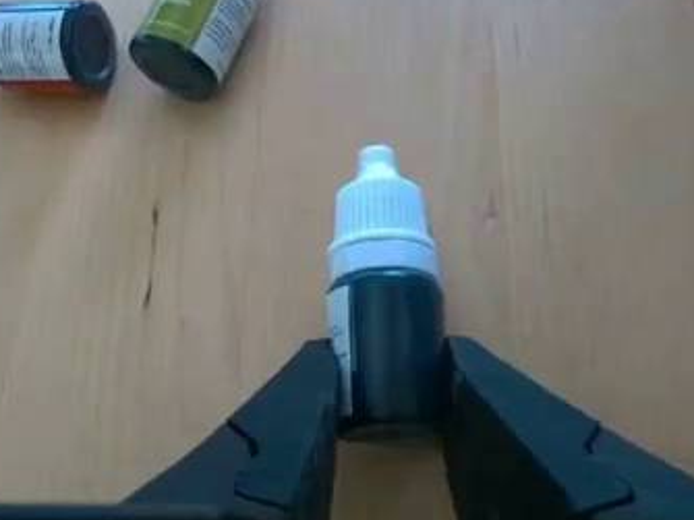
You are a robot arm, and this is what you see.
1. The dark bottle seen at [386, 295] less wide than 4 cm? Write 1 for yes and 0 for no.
1
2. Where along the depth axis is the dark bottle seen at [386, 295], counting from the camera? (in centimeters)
~9.3 cm
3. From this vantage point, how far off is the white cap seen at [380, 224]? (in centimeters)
~9.9 cm
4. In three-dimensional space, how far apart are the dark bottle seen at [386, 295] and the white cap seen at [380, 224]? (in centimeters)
~1.2 cm
